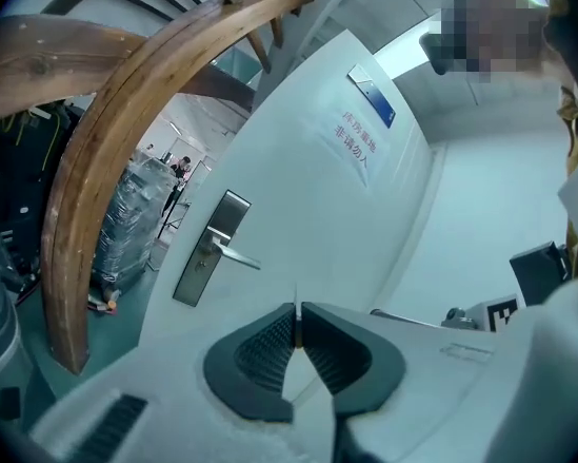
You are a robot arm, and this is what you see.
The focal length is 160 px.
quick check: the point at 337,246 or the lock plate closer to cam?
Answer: The lock plate
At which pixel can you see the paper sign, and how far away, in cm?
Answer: 353,140, 48.5 cm
